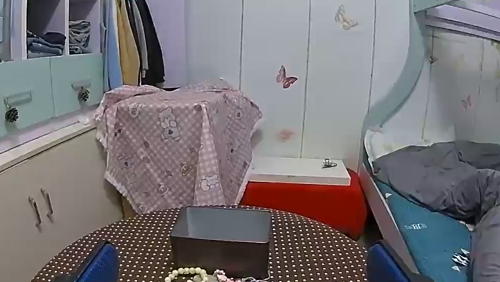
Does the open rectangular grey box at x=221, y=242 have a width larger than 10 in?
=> no
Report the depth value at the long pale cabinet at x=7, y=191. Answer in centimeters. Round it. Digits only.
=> 72
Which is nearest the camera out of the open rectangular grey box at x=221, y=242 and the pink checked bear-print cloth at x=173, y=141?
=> open rectangular grey box
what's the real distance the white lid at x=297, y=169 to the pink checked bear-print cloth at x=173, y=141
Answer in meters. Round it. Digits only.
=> 0.79
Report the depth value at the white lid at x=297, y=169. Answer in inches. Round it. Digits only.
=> 68
